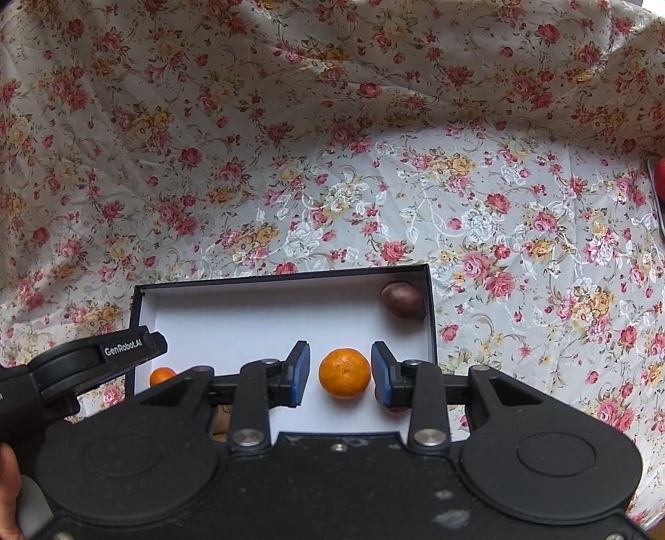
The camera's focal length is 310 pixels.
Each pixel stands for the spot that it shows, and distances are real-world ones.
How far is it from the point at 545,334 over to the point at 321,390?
around 20.6 centimetres
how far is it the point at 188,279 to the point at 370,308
around 22.1 centimetres
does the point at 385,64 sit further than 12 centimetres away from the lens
yes
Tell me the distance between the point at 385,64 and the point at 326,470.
around 35.7 centimetres
